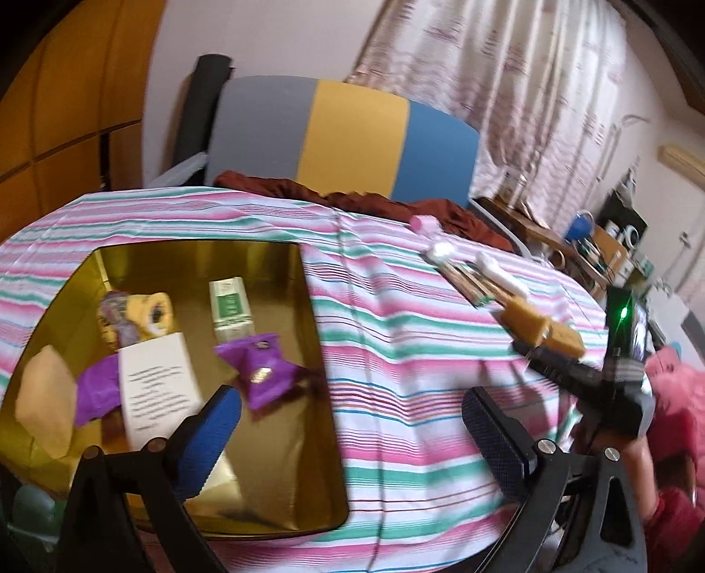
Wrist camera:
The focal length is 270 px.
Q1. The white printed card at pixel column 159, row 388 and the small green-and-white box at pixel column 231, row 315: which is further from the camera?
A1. The small green-and-white box.

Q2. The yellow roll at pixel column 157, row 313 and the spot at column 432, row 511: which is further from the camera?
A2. The yellow roll at pixel column 157, row 313.

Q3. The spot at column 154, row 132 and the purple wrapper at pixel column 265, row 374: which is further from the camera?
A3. The spot at column 154, row 132.

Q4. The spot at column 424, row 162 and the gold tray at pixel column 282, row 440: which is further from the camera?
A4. The spot at column 424, row 162.

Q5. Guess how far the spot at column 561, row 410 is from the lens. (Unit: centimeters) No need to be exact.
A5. Approximately 25 centimeters.

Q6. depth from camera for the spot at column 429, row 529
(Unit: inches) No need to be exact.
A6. Approximately 6 inches.

